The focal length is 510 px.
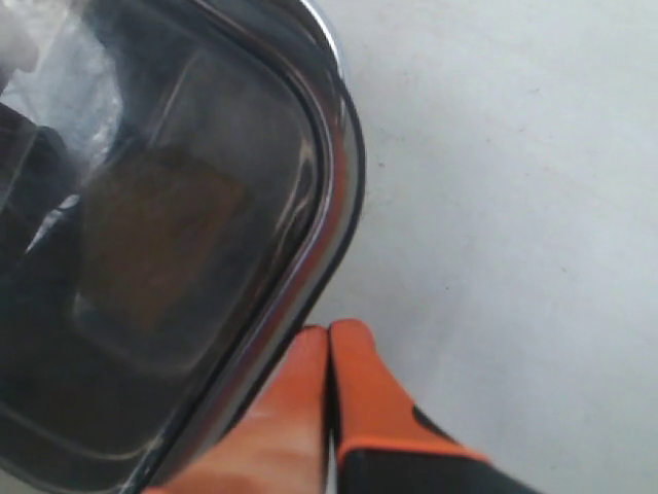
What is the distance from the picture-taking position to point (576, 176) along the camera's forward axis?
0.179m

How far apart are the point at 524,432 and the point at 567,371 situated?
1.05 inches

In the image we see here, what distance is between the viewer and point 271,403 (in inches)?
3.25

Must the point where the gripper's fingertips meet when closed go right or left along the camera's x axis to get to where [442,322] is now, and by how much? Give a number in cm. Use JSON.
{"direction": "right", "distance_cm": 4.0}

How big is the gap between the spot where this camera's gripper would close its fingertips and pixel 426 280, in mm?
74

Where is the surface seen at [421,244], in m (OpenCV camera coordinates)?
(0.034, 0.007, 0.184)

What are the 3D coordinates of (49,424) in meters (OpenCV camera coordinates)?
(-0.099, 0.071, 0.183)

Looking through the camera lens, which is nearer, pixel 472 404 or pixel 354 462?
pixel 354 462

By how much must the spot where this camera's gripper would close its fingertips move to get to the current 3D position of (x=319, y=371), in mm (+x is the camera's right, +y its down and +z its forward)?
(-3, -7, -27)

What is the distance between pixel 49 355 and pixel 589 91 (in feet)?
0.698

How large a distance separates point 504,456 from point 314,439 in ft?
0.455

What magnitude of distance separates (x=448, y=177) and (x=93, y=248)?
131mm

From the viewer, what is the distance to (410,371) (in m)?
0.185

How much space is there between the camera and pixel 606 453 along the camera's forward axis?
18.0 cm

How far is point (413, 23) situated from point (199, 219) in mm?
104

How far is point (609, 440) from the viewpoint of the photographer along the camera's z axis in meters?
0.180

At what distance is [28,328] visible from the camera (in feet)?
0.600

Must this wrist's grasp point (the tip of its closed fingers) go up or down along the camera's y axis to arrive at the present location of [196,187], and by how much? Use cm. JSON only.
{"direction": "up", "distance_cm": 4.7}

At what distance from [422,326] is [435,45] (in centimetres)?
10.1

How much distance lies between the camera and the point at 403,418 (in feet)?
0.253

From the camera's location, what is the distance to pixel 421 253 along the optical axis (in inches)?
7.24

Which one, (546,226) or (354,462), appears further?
(546,226)

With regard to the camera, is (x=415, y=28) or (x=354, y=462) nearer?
(x=354, y=462)

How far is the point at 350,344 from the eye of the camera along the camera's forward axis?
103 millimetres

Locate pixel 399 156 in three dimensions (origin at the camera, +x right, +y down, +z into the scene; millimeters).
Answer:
(26, -25, 184)
